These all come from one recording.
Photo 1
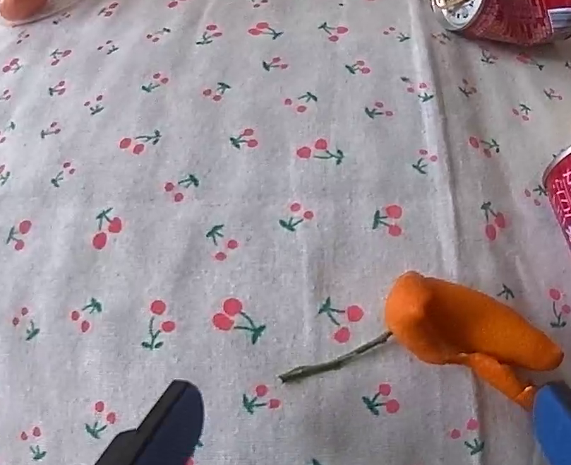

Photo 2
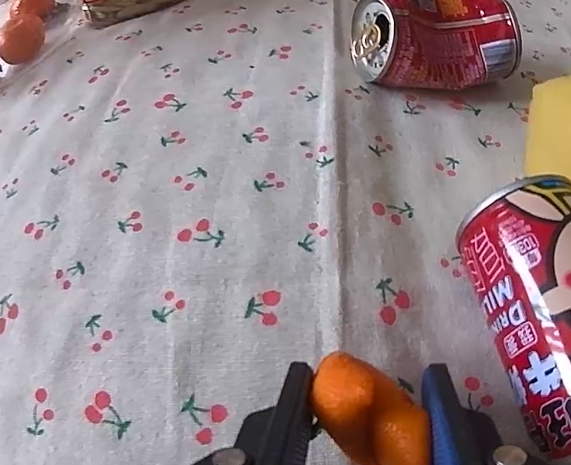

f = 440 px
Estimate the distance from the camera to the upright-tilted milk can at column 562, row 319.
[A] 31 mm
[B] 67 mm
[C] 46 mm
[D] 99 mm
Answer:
[D]
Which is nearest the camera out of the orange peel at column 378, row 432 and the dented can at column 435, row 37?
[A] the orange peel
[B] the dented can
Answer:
[A]
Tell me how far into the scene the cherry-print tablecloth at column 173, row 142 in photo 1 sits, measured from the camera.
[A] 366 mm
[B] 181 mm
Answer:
[B]
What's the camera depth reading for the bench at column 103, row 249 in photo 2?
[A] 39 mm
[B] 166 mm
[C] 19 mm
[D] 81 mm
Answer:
[B]
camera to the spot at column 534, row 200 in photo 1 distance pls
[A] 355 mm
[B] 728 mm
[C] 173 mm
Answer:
[C]
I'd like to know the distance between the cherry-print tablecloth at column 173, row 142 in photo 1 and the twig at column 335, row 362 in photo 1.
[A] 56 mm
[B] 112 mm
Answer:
[B]
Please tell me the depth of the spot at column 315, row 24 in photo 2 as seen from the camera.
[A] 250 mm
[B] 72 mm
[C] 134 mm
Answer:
[A]
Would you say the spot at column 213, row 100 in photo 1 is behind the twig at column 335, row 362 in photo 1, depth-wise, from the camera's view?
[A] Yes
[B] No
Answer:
[A]
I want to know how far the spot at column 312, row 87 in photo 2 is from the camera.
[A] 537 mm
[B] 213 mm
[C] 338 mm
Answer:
[B]
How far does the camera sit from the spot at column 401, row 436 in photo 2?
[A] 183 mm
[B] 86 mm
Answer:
[B]
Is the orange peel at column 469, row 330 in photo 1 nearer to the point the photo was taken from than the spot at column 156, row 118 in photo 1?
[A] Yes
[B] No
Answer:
[A]
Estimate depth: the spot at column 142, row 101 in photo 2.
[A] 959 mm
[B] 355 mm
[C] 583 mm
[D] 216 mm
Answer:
[D]
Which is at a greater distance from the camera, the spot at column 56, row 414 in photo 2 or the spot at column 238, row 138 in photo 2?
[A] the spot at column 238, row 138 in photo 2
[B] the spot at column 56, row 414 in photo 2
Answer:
[A]
